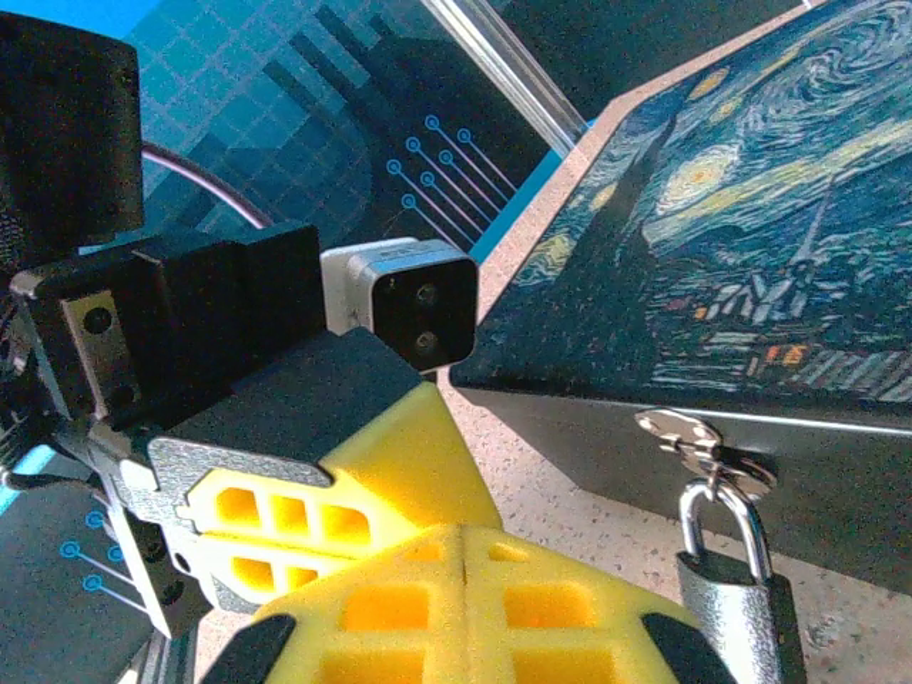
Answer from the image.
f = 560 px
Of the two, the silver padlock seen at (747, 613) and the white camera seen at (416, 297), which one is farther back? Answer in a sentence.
Between the silver padlock seen at (747, 613) and the white camera seen at (416, 297), the greater distance from the camera belongs to the white camera.
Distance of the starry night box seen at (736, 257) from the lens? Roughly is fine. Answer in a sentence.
The starry night box seen at (736, 257) lies at roughly 0.14 m from the camera.
